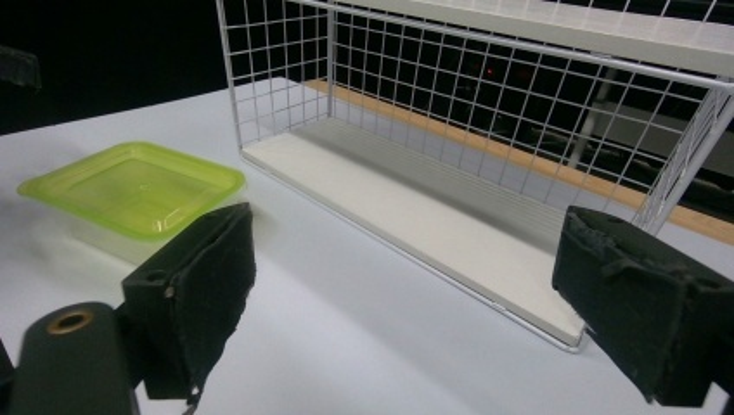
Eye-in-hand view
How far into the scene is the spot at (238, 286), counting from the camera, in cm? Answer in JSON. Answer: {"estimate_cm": 8.7}
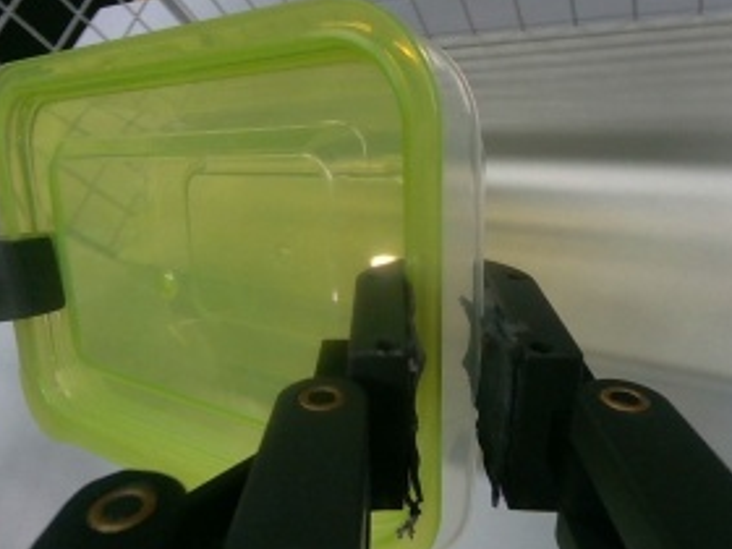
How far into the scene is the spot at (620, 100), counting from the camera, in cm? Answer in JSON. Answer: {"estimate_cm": 23.2}
